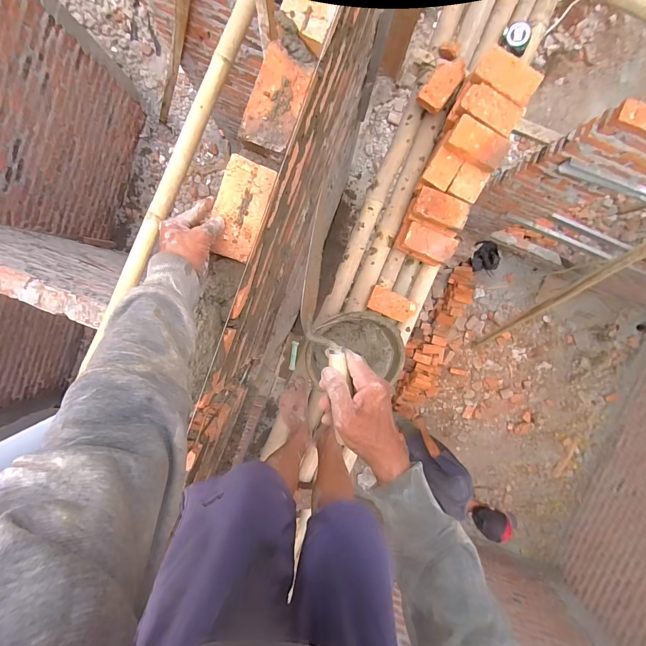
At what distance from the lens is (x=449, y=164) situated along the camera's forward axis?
0.99m

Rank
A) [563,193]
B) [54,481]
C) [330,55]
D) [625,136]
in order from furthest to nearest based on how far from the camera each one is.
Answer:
[563,193] → [625,136] → [330,55] → [54,481]

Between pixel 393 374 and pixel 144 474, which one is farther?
pixel 393 374

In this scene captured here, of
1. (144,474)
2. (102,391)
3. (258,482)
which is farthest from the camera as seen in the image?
(258,482)

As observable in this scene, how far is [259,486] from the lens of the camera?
665mm

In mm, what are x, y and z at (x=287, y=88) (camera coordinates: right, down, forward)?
(-55, -363, 514)

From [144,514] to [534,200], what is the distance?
289.2 cm

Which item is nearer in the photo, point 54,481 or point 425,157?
point 54,481

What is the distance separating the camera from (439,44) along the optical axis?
3.514ft

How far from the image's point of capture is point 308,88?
518 mm

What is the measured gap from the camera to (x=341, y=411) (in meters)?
0.37

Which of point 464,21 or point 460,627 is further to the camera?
point 464,21

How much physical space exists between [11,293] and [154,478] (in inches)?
62.57

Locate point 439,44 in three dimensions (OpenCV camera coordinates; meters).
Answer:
(0.376, -0.898, 1.071)

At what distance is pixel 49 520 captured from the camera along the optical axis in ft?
0.59

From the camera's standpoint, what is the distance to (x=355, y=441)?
364 millimetres

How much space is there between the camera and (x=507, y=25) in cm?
109.6

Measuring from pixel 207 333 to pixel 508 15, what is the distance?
141.2 cm

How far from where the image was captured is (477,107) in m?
0.93

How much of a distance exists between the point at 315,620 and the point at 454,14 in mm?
1583

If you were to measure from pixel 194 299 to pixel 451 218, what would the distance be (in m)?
0.84

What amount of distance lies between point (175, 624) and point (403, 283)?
1.04 metres

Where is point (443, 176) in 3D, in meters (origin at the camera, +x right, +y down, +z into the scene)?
(0.361, -0.441, 0.999)
